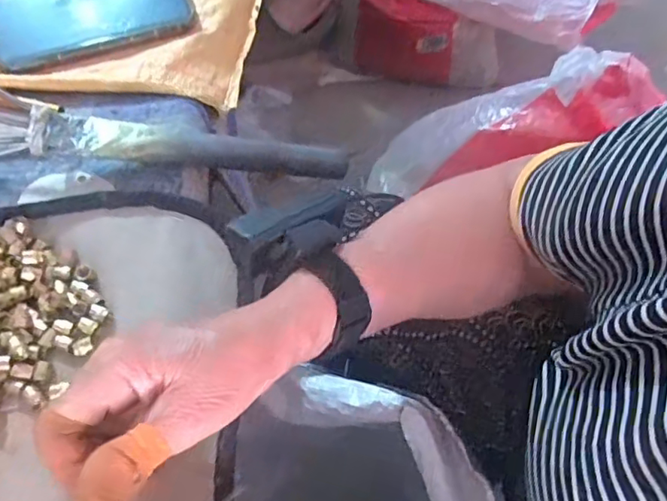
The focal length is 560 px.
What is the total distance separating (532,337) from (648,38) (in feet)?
4.173

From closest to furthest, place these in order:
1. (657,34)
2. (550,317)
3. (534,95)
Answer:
(550,317) → (534,95) → (657,34)

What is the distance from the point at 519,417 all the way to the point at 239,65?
0.368 m

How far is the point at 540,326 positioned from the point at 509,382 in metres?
0.047

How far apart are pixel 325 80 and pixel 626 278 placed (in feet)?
3.336

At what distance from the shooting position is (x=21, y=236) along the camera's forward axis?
360mm

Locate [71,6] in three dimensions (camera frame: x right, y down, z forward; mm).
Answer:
(-213, -198, 467)

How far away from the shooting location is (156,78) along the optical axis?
442 millimetres

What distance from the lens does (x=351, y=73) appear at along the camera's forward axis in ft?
3.976

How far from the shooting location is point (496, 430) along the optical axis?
413 mm

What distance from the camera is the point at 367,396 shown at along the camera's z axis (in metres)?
0.415

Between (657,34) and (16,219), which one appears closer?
(16,219)

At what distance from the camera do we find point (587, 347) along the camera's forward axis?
283 mm

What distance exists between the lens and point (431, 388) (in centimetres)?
41.5

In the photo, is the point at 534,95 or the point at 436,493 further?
the point at 534,95

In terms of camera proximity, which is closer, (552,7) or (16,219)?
(16,219)

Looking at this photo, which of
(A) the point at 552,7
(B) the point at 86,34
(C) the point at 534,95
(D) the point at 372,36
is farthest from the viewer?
(D) the point at 372,36

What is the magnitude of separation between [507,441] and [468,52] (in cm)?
89.4

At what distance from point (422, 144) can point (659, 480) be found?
66.9 cm

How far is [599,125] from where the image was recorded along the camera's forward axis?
2.282 ft

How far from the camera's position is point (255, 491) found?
0.679 m

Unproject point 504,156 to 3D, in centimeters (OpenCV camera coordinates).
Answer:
(23.0, -12.6, 76.5)

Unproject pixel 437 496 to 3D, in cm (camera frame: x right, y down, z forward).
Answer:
(7.1, 16.8, 38.0)
